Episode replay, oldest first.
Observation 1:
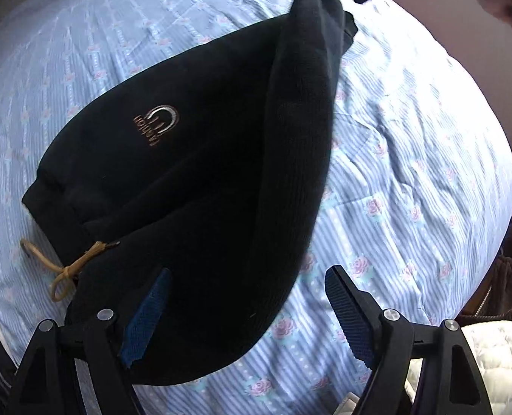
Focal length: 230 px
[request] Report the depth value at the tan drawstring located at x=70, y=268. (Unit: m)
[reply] around 0.160 m
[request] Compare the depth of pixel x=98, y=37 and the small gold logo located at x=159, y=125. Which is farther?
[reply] pixel x=98, y=37
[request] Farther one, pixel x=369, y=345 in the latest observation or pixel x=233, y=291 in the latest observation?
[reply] pixel x=233, y=291 in the latest observation
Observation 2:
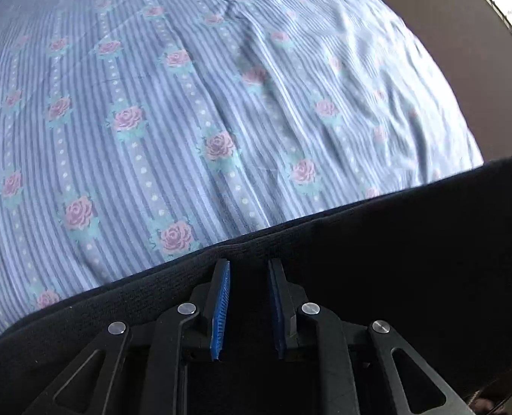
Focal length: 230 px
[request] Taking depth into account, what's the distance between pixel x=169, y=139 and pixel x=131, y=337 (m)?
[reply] around 0.133 m
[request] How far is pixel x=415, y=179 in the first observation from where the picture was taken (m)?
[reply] around 0.235 m
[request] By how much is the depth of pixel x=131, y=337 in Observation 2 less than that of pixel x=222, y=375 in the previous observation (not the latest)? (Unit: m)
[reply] 0.120 m
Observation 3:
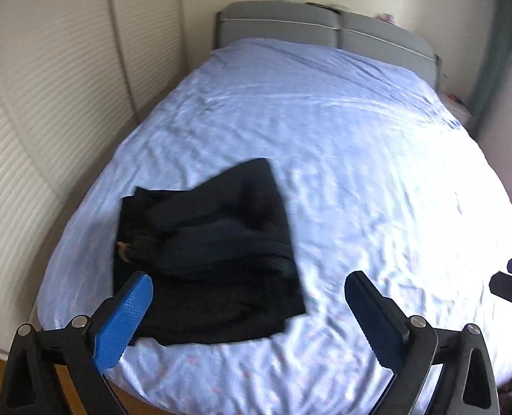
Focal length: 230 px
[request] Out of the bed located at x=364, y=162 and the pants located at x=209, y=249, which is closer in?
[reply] the pants
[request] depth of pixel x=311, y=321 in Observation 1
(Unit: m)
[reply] around 0.197 m
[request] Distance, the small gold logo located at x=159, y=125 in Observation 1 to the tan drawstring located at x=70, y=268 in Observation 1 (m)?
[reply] around 0.163 m
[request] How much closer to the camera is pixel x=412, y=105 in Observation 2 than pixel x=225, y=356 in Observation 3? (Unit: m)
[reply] 0.069 m
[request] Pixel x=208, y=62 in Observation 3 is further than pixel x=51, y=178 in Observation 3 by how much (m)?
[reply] around 0.436 m
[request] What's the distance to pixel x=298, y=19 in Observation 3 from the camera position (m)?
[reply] around 1.329 m
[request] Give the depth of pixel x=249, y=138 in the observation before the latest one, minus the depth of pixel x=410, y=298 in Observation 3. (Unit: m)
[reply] -0.222 m
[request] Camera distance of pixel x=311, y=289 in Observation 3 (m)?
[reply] around 0.415 m
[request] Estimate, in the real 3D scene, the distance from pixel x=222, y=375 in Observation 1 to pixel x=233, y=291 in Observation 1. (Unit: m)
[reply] around 0.111 m
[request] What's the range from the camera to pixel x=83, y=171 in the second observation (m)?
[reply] around 0.131 m
